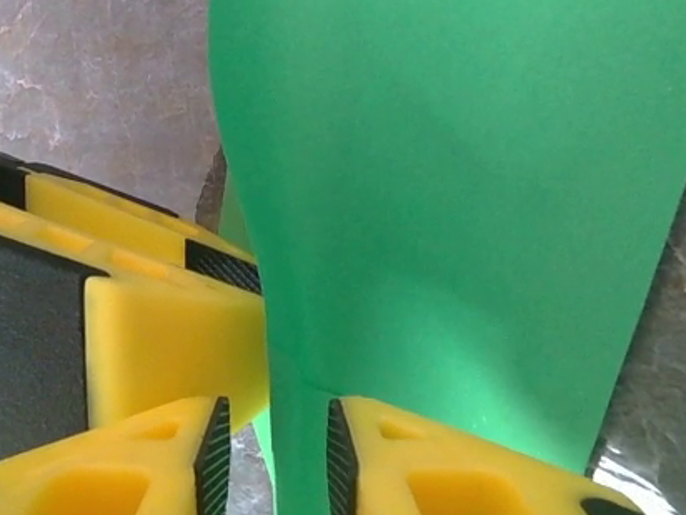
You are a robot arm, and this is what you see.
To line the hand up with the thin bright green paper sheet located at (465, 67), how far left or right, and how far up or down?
Shift it 3.0cm to the right and 4.3cm up.

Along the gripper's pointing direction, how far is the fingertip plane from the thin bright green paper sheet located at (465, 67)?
It's 3.3cm.

